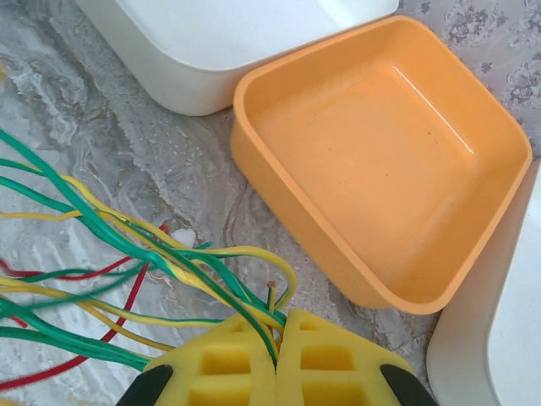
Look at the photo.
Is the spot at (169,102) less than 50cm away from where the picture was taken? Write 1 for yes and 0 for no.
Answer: 1
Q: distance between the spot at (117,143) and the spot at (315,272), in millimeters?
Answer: 210mm
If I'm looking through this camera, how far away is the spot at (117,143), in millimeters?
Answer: 285mm
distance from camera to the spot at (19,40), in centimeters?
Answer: 29.0cm
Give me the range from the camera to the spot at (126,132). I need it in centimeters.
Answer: 29.2cm
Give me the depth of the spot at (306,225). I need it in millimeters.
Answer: 261mm
